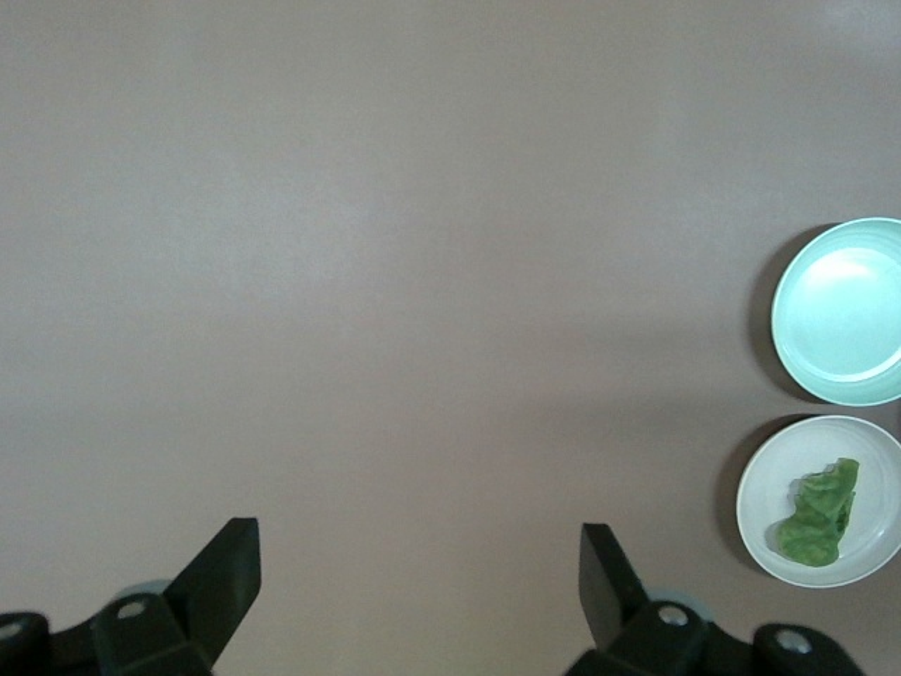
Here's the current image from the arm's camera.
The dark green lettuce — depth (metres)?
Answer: Around 0.596 m.
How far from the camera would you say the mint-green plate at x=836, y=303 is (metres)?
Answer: Around 0.582 m.
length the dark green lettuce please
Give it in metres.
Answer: Around 0.112 m.
